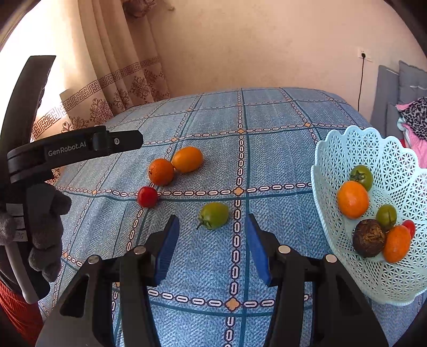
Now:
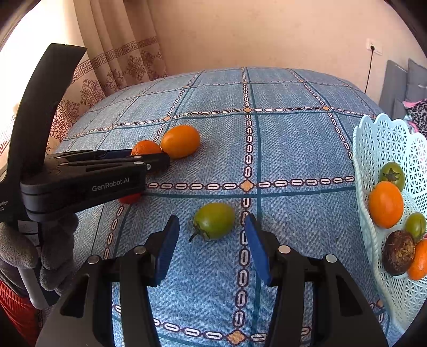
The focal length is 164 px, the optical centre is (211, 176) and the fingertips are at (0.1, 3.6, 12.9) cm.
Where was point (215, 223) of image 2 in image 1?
[214, 215]
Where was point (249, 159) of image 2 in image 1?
[240, 171]
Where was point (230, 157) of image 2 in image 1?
[226, 170]
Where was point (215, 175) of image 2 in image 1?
[214, 184]
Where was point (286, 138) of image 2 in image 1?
[270, 154]
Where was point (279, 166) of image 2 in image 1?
[264, 176]
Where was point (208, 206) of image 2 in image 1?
[209, 206]
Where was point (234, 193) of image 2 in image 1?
[229, 197]
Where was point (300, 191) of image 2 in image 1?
[279, 194]
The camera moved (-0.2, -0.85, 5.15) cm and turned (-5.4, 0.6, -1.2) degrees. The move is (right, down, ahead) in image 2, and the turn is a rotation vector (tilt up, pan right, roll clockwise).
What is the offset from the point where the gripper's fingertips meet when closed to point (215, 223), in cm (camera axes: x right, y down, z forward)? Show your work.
Same point in image 1: (214, 215)
Lens distortion: small
Corrected for the turn = (214, 215) rotated by (5.4, -0.6, 1.2) degrees = (212, 199)
Shift in y = 199 - 223 = -24 px
Pixels from centre = 199 - 176 = 23 px
Depth = (focal length × move down - pixels from centre × move ahead) / shift = (164 × (-0.85) - 23 × 5.15) / (-24) = (-139.4 - 118.45) / (-24) = -257.85 / (-24) = 10.7 cm
Right of the camera = (x - centre x) × depth / focal length = (215 - 211) × 10.7 / 164 = 0.3 cm
Down from the camera = (y - centre y) × depth / focal length = (223 - 176) × 10.7 / 164 = 3.1 cm
Offset = (right, down, depth) - fingertips = (0.3, 3.1, 10.7) - (0.1, 3.6, 12.9) = (0.2, -0.5, -2.2) cm
Would the fingertips close on that exact spot? maybe
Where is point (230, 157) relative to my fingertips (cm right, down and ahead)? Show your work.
Same point in image 1: (226, 170)
Lens distortion: small
Corrected for the turn = (226, 170) rotated by (5.4, -0.6, 1.2) degrees = (225, 155)
Shift in x = 225 - 230 = -5 px, too small to triangulate
Estimated depth ≈ 17.0 cm
Right of the camera = (x - centre x) × depth / focal length = (230 - 211) × 17.0 / 164 = 2.0 cm
Down from the camera = (y - centre y) × depth / focal length = (157 - 176) × 17.0 / 164 = -2.0 cm
Offset = (right, down, depth) - fingertips = (2.0, -2.0, 17.0) - (0.1, 3.6, 12.9) = (1.9, -5.6, 4.1) cm
Would the fingertips close on that exact spot? no
